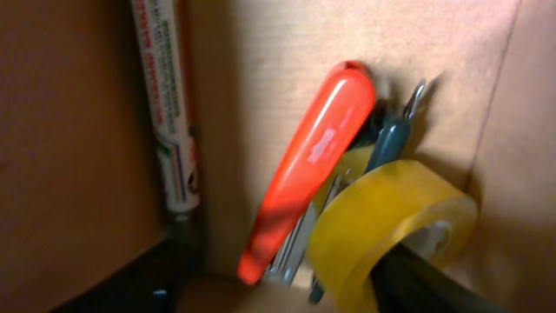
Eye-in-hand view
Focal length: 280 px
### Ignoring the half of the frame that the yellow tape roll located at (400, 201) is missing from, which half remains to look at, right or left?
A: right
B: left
A

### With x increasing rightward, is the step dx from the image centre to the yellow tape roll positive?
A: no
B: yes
B

